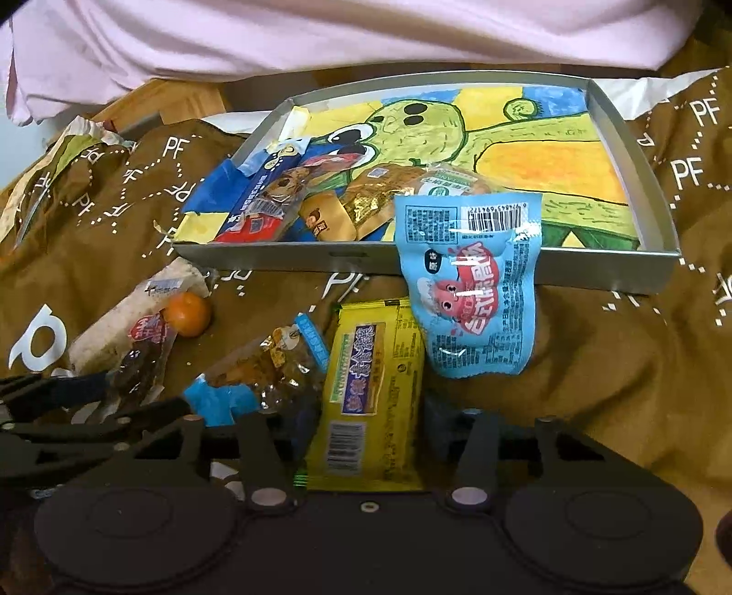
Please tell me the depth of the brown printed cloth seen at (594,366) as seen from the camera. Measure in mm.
131
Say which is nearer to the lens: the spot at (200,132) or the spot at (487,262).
spot at (487,262)
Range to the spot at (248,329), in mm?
213
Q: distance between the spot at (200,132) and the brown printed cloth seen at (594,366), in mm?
440
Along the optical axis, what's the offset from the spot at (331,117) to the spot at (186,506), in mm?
-298
